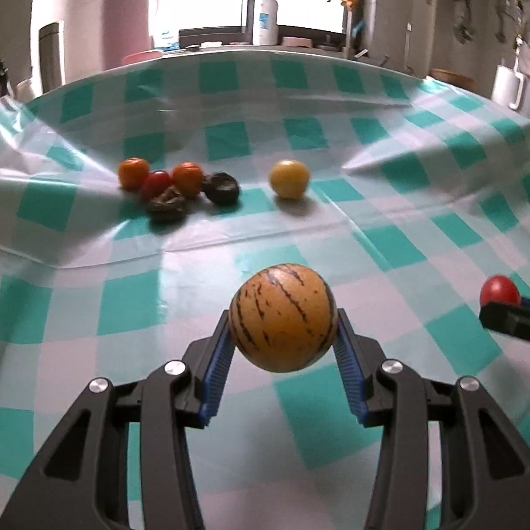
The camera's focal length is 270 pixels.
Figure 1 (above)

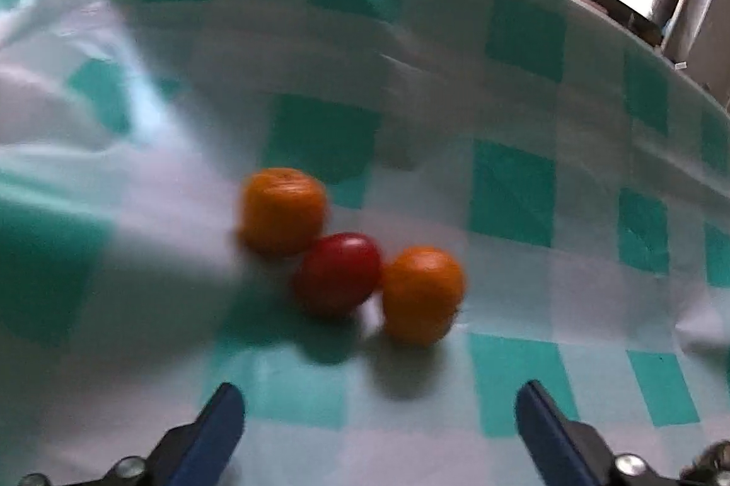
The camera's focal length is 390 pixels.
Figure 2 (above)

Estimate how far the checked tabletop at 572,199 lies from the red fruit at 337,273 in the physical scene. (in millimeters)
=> 159 mm
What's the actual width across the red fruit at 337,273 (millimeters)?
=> 41 mm
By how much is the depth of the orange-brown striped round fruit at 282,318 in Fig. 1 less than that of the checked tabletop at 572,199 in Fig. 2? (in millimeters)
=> 128 mm
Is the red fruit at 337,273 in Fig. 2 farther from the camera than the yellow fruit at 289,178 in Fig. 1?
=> nope
